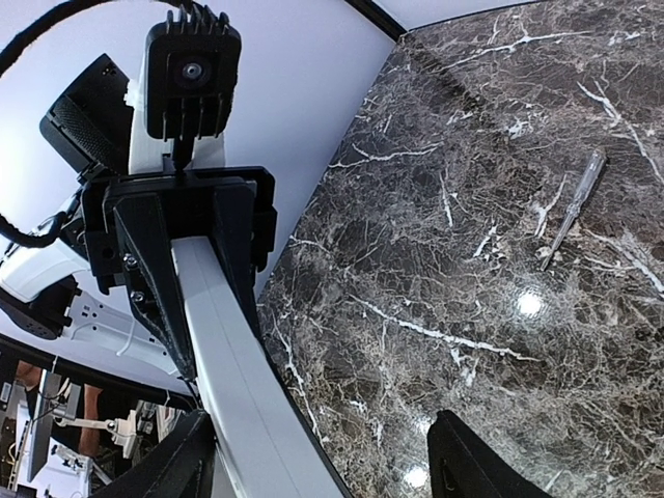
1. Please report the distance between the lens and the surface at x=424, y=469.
0.291 m.
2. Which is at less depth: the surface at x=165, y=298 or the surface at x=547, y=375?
The surface at x=165, y=298.
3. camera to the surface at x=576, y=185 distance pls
0.274 m.
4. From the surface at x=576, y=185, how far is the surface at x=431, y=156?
0.219 m.
